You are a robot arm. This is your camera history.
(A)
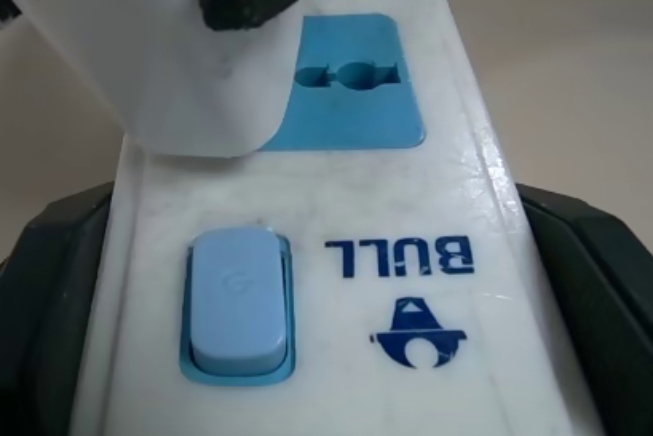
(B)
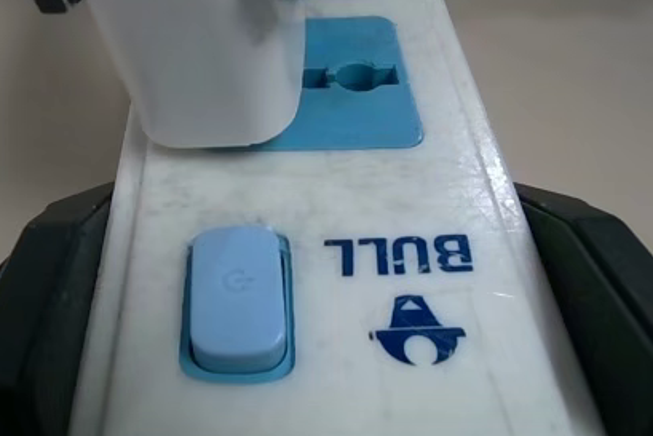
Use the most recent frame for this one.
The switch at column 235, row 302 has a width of eleven millimetres.
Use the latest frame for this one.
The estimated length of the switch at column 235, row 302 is eighteen millimetres.
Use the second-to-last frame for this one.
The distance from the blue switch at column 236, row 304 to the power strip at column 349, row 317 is thirteen millimetres.
